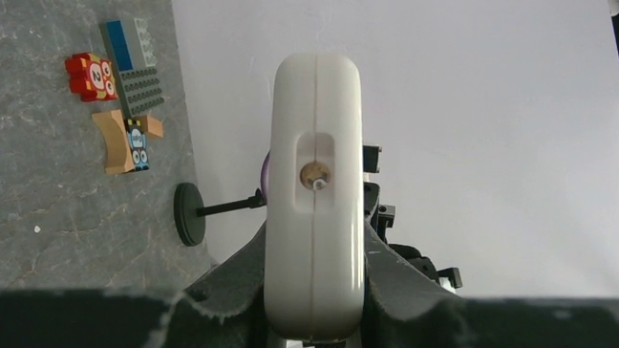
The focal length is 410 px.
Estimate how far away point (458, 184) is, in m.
0.89
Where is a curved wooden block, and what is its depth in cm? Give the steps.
Position in the image: (109, 121)
Endpoints: (106, 112), (120, 173)
Apparent size = √((120 − 106)² + (173 − 112)²) = 63 px
Real size ≈ 7.6 cm
Depth = focal length × real size ÷ apparent size = 410 × 7.6 ÷ 63 = 49.5 cm
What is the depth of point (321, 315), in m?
0.06
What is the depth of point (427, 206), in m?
0.89
